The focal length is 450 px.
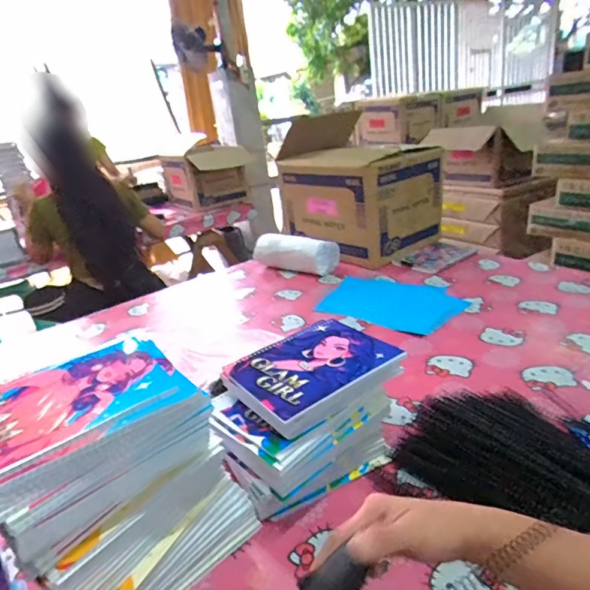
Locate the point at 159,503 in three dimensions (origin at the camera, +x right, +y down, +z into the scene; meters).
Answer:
(-0.146, 0.224, 0.479)

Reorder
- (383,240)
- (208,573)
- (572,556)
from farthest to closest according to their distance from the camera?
(383,240), (208,573), (572,556)

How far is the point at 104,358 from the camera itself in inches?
19.44

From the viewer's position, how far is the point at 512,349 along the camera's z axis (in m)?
0.841

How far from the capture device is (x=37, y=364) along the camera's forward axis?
1.040 metres

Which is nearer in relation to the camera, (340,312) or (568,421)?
(568,421)

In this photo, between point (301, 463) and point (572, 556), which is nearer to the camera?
point (572, 556)

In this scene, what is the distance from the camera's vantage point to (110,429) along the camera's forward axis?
1.301ft

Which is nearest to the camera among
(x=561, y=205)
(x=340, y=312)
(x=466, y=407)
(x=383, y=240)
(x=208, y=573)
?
(x=208, y=573)

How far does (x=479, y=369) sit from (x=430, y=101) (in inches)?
83.52

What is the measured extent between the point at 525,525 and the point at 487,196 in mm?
2169

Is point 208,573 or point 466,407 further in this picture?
point 466,407

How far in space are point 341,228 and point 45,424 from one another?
1046 mm

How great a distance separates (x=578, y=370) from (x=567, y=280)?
1.321 feet

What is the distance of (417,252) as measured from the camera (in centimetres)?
134.3

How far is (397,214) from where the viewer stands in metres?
1.257

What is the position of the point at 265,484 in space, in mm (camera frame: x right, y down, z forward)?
(-35, 228, 536)

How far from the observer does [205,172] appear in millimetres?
2285

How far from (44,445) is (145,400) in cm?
8.7

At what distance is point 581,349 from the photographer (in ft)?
2.698

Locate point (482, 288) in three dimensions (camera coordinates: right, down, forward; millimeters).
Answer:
(465, -16, 1102)

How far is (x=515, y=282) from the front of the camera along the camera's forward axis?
3.651 feet

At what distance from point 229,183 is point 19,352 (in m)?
1.462
